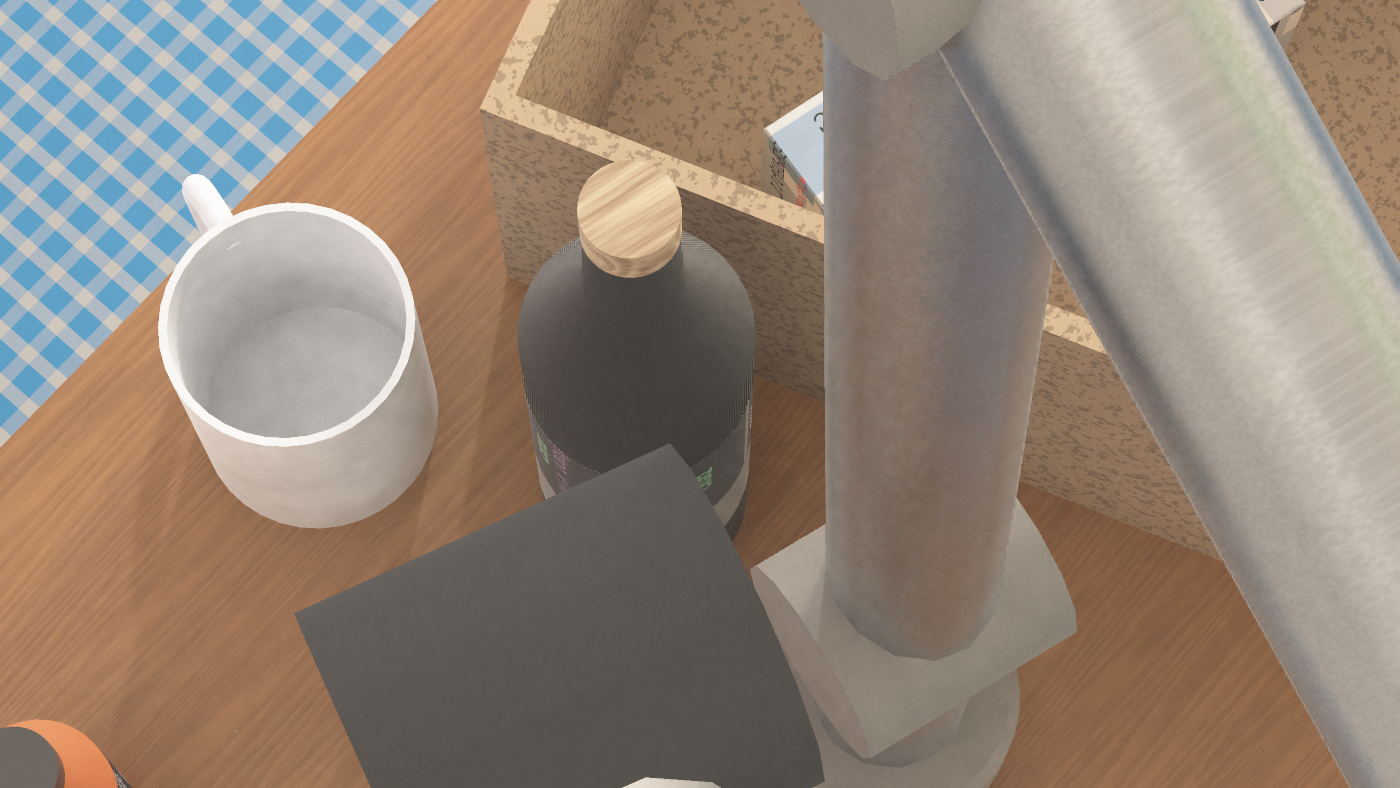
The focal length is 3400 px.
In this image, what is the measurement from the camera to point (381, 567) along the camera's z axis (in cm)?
125.2

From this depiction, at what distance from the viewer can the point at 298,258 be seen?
122.5 cm

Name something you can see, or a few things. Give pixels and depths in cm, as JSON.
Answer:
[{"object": "mug", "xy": [298, 359], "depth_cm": 127.1}]

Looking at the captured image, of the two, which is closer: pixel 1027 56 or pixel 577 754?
pixel 1027 56

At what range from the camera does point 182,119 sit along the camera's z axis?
2240 mm

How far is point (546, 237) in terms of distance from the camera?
1.221 m

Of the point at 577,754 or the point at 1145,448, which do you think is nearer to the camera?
the point at 577,754

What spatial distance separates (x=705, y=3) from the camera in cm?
131.5

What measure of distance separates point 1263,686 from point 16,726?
446 millimetres

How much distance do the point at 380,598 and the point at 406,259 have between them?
622 millimetres

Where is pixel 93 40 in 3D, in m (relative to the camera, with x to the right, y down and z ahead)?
(-0.403, -0.235, 2.256)

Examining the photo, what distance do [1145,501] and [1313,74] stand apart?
0.197 m

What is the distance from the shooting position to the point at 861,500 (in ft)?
3.004

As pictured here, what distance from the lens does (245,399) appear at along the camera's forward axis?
126.7cm

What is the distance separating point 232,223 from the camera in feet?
3.860

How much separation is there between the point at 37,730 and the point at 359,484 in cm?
15.5

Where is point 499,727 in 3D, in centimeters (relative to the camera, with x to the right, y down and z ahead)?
(-3.9, 6.4, 65.4)

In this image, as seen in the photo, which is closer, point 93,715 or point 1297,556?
point 1297,556
